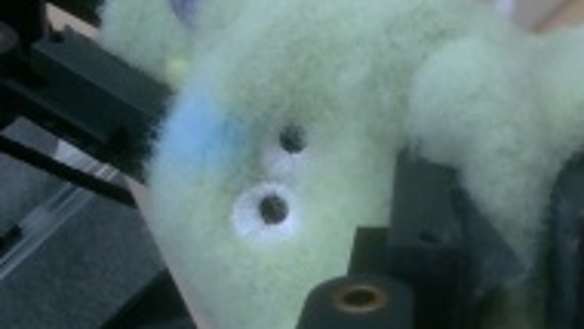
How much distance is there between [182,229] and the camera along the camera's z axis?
0.345 feet

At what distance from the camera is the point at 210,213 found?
0.338 feet

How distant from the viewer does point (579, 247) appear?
0.238ft

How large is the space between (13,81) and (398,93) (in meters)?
0.088

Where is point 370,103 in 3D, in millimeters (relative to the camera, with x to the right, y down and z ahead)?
(11, -9, 95)

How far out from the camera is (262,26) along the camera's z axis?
99 millimetres

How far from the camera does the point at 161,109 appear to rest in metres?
0.129

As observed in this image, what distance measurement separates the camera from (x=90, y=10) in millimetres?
181

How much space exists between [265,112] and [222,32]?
1.6cm

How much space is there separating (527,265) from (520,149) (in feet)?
0.051

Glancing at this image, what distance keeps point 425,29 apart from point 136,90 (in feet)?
0.204

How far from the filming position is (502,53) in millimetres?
89

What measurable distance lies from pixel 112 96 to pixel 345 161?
0.055 metres

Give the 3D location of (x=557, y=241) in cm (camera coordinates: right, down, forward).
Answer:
(3.3, 1.0, 8.0)

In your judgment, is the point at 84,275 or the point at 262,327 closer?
the point at 262,327

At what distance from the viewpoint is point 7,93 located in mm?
147

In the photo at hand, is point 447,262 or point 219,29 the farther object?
point 219,29

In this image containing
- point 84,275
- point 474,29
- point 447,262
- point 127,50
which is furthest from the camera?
point 84,275

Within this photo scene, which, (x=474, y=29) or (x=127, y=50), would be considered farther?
(x=127, y=50)

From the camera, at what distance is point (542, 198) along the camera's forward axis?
0.275ft

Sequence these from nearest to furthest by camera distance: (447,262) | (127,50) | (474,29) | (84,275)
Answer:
(447,262)
(474,29)
(127,50)
(84,275)

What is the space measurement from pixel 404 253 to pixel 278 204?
33 mm

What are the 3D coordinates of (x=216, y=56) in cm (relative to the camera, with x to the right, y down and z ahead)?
(-1.1, -1.6, 10.3)
